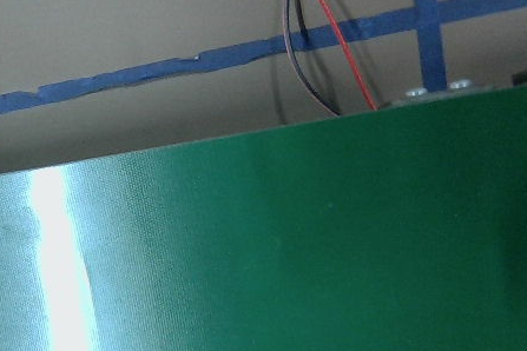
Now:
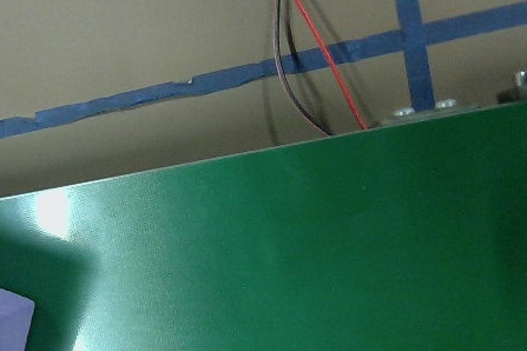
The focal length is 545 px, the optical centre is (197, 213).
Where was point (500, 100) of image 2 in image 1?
[516, 82]
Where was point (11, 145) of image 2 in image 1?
[12, 120]
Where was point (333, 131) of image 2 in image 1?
[342, 111]
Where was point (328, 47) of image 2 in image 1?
[339, 24]
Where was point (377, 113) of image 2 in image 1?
[388, 93]
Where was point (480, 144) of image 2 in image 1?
[494, 127]
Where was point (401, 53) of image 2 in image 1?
[414, 31]
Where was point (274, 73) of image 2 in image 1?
[282, 50]
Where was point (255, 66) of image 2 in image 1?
[263, 43]
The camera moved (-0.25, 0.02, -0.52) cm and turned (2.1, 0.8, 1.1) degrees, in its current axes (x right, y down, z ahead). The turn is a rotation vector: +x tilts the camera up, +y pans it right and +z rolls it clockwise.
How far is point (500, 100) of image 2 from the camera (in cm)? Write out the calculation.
Same point in image 1: (516, 82)
Lens distortion: small
Corrected for the turn = (516, 82) rotated by (-2.1, -0.8, -1.1) degrees = (501, 98)
Parallax in y = 98 - 100 = -2 px, too small to triangulate
Depth by eye ≈ 24.9 cm
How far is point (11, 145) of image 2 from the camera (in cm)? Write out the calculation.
Same point in image 1: (12, 120)
Lens distortion: small
Corrected for the turn = (12, 120) rotated by (-2.1, -0.8, -1.1) degrees = (3, 144)
Parallax in x = 3 - 11 = -8 px, too small to triangulate
Depth by eye ≈ 30.4 cm
